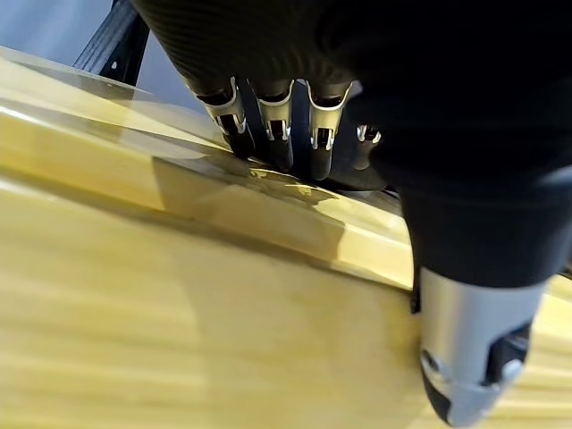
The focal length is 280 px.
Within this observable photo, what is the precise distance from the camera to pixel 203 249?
0.065 meters

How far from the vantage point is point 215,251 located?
0.217 ft

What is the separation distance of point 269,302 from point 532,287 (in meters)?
0.065

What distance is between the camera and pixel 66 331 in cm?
7.3

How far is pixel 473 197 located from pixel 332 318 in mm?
53

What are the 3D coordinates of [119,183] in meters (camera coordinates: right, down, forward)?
(-0.037, -0.010, 0.061)

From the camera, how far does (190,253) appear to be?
6.5 cm

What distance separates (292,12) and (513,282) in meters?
0.079

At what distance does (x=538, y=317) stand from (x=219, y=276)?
100 mm

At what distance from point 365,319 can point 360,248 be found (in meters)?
0.029

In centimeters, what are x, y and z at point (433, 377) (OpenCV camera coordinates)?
(4.4, 4.6, 8.8)

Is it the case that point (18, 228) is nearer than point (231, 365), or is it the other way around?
point (18, 228)

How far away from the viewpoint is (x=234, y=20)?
0.069 m

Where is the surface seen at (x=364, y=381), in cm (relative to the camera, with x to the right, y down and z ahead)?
(2.6, 5.4, 10.0)

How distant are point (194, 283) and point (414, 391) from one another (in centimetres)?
9.1

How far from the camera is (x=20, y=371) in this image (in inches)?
2.82

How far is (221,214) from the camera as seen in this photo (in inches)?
2.69

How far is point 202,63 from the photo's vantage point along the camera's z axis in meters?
0.086

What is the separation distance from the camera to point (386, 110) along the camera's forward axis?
6.2cm
